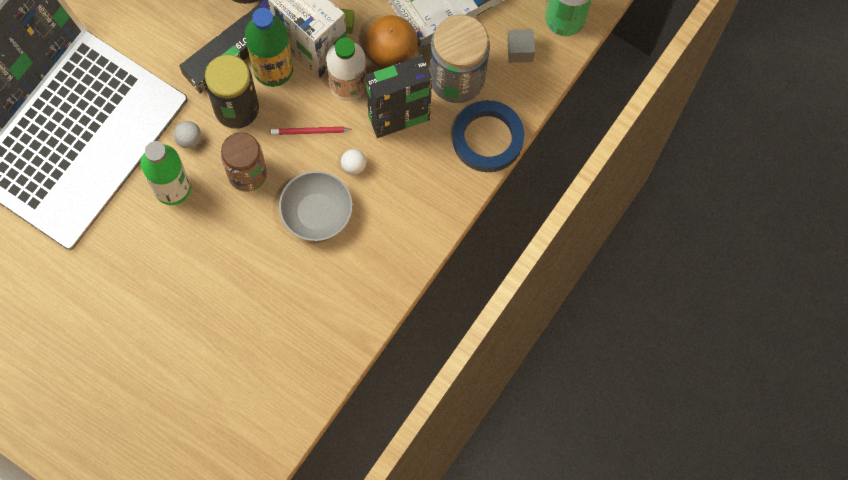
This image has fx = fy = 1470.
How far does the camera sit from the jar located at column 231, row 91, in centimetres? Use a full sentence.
The distance from the camera to the jar located at column 231, row 91 comes out to 219 cm.
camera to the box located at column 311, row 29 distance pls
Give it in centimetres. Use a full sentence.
The estimated depth of the box located at column 311, row 29 from the camera is 221 cm.
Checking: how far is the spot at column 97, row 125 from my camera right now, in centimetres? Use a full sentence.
Looking through the camera, the spot at column 97, row 125 is about 230 cm away.
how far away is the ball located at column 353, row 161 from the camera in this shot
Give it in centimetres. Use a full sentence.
The z-distance from the camera to the ball located at column 353, row 161 is 227 cm.
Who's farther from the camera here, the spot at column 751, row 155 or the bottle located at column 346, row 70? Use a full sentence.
Between the spot at column 751, row 155 and the bottle located at column 346, row 70, the object deeper in the scene is the spot at column 751, row 155.
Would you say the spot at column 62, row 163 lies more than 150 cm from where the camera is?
yes
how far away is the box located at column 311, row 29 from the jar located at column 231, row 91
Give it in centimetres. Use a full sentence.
In the real scene, the jar located at column 231, row 91 and the box located at column 311, row 29 are separated by 15 cm, point to point.
